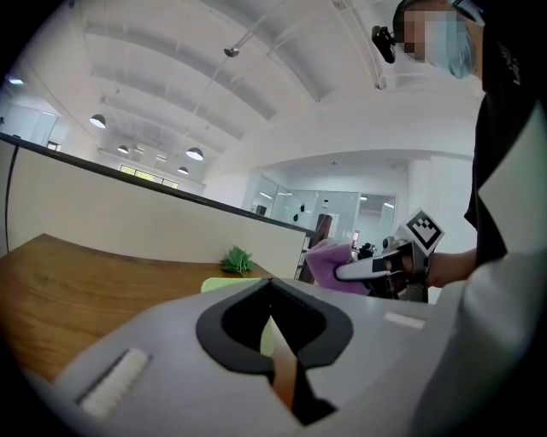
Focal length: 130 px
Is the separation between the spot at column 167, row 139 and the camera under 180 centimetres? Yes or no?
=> No.
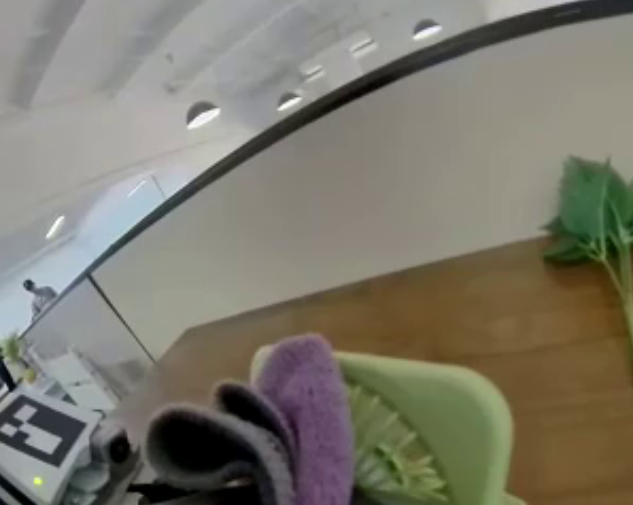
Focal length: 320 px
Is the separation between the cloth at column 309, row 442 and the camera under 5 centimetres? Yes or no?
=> No.
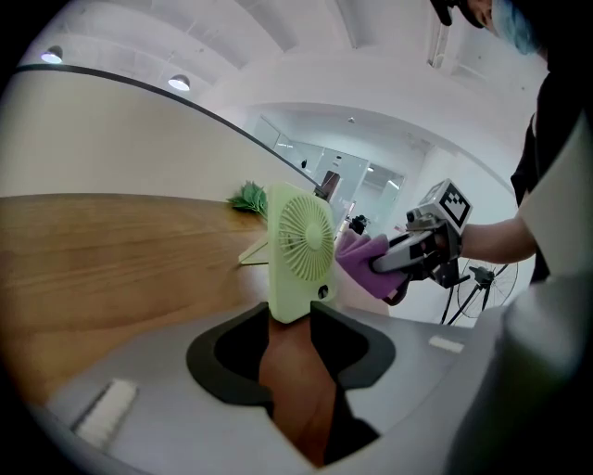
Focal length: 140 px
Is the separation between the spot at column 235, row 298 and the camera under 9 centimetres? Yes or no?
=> No.
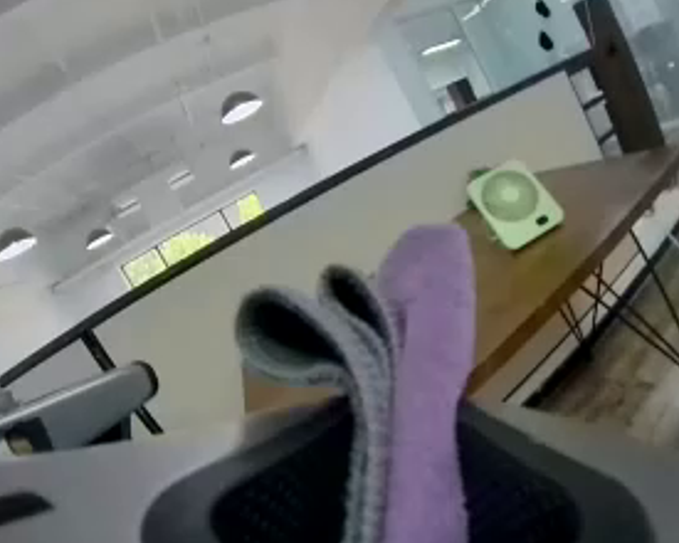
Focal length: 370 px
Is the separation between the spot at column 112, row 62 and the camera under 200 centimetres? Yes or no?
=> No.
